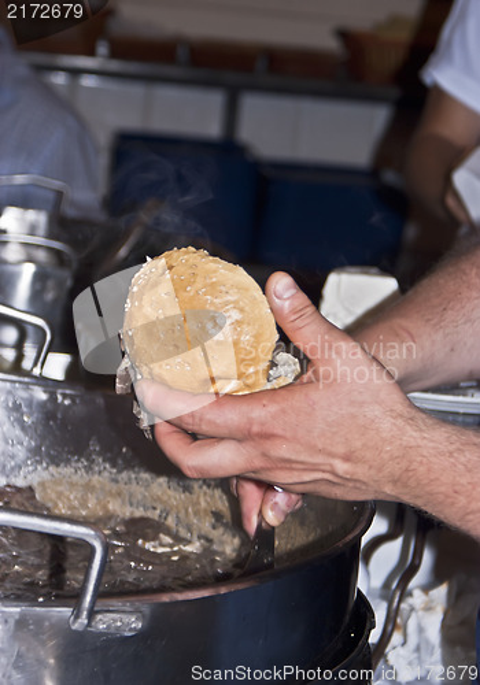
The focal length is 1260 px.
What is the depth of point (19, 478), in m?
0.959
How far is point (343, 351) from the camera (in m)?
0.755
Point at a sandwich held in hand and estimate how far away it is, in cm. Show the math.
Location: (202, 326)
Opposite edges: (130, 288), (292, 377)
Size in the image = √((292 − 130)² + (377 − 288)²) = 185 px
Physical size ≈ 11.0 cm
Distance = focal length × physical size ÷ size in the image = 1260 × 11.0 ÷ 185 = 74.9 cm
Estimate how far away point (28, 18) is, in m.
0.681
